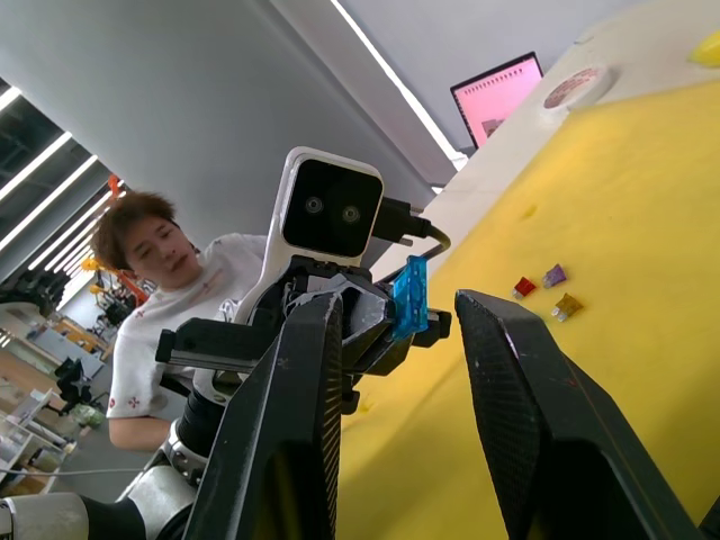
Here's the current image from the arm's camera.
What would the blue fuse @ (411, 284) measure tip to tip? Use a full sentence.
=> The object referred to as the blue fuse @ (411, 284) is roughly 2 cm long.
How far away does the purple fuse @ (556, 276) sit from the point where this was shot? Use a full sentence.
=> The camera depth at the purple fuse @ (556, 276) is 36 cm.
